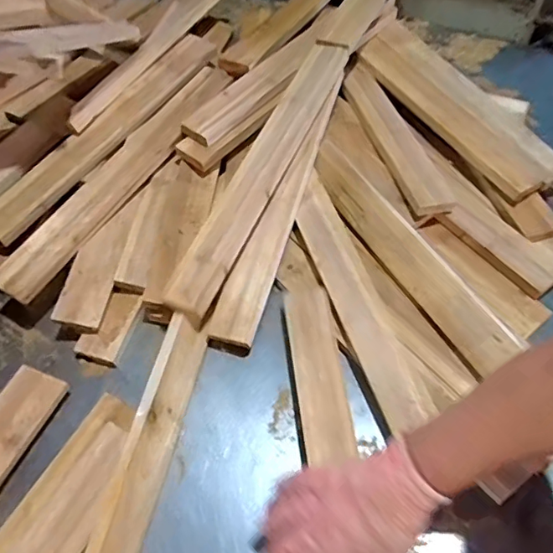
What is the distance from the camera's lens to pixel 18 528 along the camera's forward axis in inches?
22.17

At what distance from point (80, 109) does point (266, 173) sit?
33.7cm

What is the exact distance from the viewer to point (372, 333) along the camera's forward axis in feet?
2.111

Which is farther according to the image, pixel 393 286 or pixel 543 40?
pixel 543 40

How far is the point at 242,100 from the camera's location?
0.822 m

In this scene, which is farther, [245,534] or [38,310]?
[38,310]

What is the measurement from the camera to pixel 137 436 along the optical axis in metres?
0.569

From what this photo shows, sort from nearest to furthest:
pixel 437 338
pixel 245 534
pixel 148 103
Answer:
1. pixel 245 534
2. pixel 437 338
3. pixel 148 103

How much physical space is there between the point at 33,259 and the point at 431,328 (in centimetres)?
55.2

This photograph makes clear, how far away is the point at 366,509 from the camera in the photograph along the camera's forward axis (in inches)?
16.19

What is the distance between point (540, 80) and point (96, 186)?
83.2 centimetres

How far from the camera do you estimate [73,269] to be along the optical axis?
28.27 inches

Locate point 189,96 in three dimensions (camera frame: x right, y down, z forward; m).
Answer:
(-0.142, -0.296, 0.851)

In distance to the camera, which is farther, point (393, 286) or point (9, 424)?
point (393, 286)

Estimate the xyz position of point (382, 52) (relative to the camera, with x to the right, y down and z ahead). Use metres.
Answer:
(0.202, -0.424, 0.964)

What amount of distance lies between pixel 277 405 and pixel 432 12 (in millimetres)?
911

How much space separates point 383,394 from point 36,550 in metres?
0.417

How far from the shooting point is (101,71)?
0.986 m

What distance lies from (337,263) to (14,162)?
0.537 meters

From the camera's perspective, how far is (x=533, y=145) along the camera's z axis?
79.5cm

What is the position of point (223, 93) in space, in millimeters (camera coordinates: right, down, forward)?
(-85, -295, 831)

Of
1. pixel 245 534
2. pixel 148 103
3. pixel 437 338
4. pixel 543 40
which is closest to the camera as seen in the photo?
pixel 245 534

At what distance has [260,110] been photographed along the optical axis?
81.0cm
